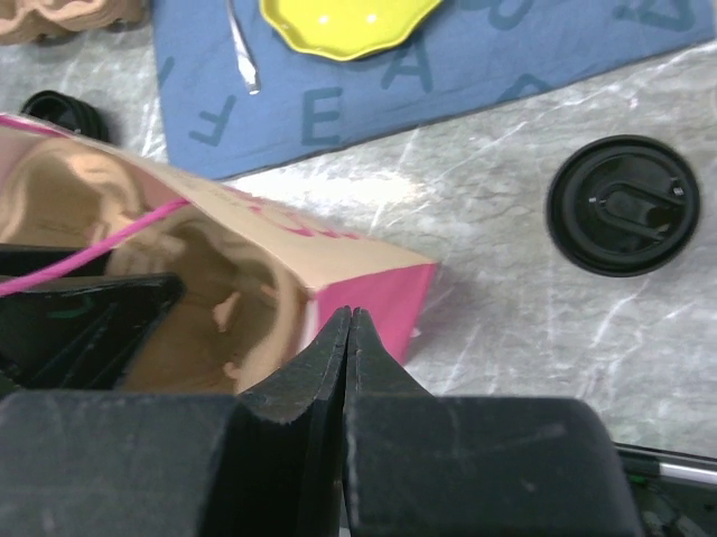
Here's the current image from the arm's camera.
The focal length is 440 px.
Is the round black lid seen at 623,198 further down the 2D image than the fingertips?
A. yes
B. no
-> B. no
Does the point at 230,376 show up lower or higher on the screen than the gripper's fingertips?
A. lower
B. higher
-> A. lower
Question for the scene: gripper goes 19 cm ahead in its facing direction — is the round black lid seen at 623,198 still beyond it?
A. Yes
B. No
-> B. No
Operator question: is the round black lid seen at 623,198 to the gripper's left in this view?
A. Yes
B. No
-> B. No
